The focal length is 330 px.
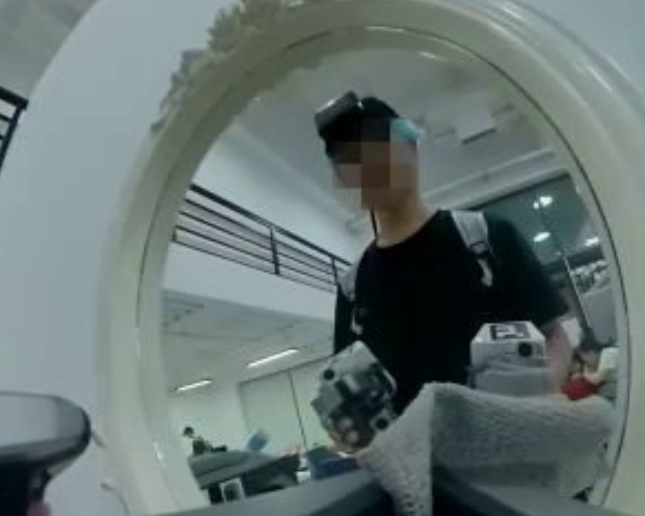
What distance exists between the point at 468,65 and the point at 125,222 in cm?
38.5

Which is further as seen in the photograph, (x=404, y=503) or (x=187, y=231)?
(x=187, y=231)

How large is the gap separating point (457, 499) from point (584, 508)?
0.033 m

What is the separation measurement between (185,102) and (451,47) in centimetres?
29.4

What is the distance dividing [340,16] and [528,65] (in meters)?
0.204

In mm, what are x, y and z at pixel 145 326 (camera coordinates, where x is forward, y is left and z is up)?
(379, 206, -72)

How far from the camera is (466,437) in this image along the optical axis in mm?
83

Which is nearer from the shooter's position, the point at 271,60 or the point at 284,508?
the point at 284,508

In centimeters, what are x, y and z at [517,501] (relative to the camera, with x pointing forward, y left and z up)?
(6.0, -4.6, -6.1)

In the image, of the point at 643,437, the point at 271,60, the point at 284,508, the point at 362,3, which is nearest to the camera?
the point at 284,508

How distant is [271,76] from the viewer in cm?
39.4

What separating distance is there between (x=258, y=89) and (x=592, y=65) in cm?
35.8

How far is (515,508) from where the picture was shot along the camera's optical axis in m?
0.057

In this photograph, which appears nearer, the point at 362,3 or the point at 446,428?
the point at 446,428

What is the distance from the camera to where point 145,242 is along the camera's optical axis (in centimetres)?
39.8

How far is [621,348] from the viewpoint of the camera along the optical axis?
0.135m

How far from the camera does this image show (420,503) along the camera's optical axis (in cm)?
7.3

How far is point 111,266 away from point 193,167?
151 millimetres

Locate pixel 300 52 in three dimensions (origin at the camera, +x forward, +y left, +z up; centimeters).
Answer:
(36.2, 3.4, 22.9)

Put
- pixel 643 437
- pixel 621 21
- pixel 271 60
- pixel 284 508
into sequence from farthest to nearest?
pixel 271 60, pixel 621 21, pixel 643 437, pixel 284 508

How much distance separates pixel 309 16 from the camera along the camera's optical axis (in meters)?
0.320

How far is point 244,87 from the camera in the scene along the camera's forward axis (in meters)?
0.398

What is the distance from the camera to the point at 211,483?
0.776 m
